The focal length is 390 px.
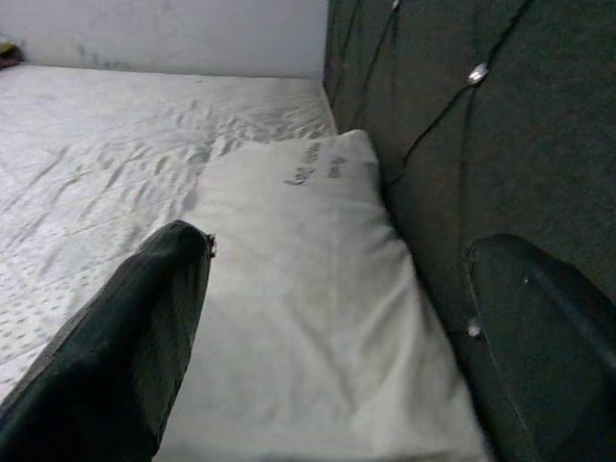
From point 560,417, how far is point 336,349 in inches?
10.35

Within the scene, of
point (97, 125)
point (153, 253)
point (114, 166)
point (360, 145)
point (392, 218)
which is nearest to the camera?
point (153, 253)

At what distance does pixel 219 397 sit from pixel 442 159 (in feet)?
1.013

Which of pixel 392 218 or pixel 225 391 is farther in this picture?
pixel 392 218

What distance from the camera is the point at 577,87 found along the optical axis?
0.233 metres

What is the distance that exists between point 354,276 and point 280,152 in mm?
285

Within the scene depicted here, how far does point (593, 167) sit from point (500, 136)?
0.097 meters

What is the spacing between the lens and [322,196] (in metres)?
0.486

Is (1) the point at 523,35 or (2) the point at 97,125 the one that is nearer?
(1) the point at 523,35

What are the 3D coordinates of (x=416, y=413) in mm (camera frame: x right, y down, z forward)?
(79, 133, 284)

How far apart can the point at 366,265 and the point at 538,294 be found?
13.14 inches

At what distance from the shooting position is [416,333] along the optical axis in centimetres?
34.3

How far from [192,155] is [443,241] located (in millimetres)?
675

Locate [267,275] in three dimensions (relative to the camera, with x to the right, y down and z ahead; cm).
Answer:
(-3.8, 4.5, 37.9)

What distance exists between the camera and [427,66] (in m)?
0.452

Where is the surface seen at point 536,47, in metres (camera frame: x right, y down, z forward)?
(0.157, -0.124, 0.268)

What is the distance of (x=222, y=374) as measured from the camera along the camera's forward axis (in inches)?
12.50

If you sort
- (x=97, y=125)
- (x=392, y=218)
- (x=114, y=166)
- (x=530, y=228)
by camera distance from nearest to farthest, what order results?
(x=530, y=228) < (x=392, y=218) < (x=114, y=166) < (x=97, y=125)

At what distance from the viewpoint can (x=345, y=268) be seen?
39.3cm

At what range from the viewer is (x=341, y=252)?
1.345 ft

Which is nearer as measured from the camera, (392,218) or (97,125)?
(392,218)

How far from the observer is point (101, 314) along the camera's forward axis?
0.062 meters

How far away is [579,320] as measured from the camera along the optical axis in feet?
0.213
